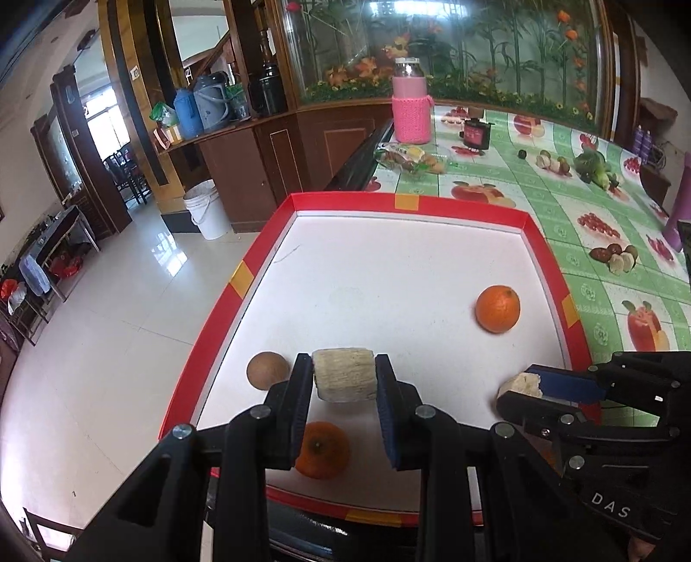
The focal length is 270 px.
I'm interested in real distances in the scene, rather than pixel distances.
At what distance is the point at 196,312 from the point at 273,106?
1.170 metres

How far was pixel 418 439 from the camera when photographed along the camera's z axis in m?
0.070

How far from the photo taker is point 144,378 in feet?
3.317

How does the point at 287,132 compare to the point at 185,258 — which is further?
the point at 185,258

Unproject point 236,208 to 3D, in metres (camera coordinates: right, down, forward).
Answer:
(-0.694, -0.544, 1.579)

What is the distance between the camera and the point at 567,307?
15.0cm

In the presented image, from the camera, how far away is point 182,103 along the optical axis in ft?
3.419

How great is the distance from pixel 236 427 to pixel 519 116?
769 millimetres

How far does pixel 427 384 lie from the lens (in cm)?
14.9

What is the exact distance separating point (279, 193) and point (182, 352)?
1036 millimetres

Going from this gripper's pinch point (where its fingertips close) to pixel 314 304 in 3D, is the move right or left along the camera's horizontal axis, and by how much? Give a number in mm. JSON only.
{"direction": "left", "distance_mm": 21}

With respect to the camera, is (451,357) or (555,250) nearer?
(451,357)

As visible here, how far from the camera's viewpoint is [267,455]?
6.5 centimetres

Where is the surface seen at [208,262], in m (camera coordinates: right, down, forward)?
(-0.863, -0.190, 1.554)

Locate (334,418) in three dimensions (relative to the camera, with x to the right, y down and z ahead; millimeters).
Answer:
(-5, 73, 142)

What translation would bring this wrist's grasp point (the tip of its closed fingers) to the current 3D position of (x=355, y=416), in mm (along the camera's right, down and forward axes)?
(7, 37, 11)

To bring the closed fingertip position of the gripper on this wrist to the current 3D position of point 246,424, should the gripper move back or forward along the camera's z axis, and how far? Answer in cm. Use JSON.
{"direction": "back", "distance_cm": 6.0}

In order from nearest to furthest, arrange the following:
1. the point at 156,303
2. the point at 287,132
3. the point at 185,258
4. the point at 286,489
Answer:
the point at 286,489
the point at 287,132
the point at 156,303
the point at 185,258

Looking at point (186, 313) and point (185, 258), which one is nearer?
point (186, 313)

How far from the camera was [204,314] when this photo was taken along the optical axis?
1248mm

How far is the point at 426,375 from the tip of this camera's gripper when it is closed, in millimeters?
59

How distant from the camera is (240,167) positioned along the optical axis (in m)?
1.328

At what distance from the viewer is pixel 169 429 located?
0.119 metres

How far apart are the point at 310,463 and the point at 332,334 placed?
0.299 ft

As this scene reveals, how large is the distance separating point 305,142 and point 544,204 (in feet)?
4.406

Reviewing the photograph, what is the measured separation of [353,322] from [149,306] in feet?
5.615

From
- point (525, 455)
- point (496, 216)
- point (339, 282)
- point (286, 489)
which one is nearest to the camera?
point (525, 455)
